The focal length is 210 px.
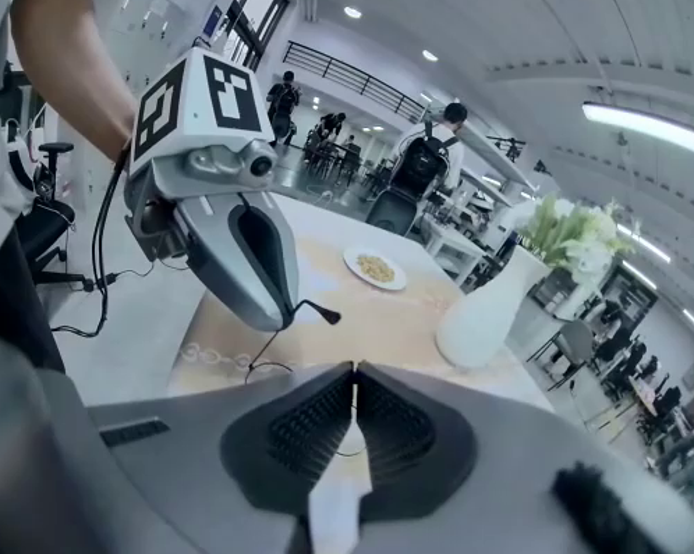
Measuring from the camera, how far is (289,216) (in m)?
0.51

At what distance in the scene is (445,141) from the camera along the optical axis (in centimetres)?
114.2

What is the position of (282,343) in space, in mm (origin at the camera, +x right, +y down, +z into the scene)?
(-74, 76, 232)

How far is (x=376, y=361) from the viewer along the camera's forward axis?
0.26 metres

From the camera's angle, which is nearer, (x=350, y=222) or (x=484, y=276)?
(x=350, y=222)

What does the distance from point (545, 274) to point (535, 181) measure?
4951 millimetres

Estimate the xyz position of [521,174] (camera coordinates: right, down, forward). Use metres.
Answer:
(2.462, -1.410, 2.173)

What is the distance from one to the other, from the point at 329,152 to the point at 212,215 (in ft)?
14.66

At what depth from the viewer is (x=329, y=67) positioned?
3.63m

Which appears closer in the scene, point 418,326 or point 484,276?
point 418,326

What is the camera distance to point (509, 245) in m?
3.37

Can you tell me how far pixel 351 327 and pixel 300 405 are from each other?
9.07 inches

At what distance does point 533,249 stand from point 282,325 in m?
0.32

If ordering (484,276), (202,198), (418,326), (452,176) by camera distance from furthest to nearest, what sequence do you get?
1. (484,276)
2. (452,176)
3. (418,326)
4. (202,198)

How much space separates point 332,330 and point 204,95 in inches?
10.49

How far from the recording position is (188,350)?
17.5 cm

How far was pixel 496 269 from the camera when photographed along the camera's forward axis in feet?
8.56

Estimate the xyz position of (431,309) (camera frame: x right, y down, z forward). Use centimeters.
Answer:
(17.7, 7.1, 42.1)

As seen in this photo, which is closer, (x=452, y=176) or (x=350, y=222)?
(x=350, y=222)

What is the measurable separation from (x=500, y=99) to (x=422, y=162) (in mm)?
2580

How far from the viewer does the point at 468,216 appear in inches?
102.01

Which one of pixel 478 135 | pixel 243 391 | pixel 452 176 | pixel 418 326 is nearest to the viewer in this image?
pixel 243 391

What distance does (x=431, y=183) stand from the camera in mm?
1251
